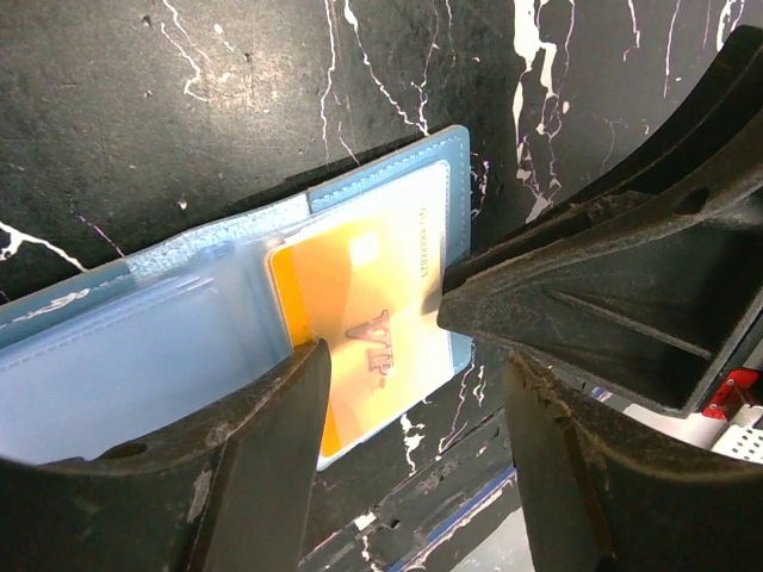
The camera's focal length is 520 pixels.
**Left/right offset of the card holder seen at [73, 370] with respect to the end effector? Round it. Say it as you would aloud.**
Seven centimetres left

**How far is the card holder seen at [73, 370] from me, looking through this camera? Round it. Say it as you would aloud.**
Eleven centimetres

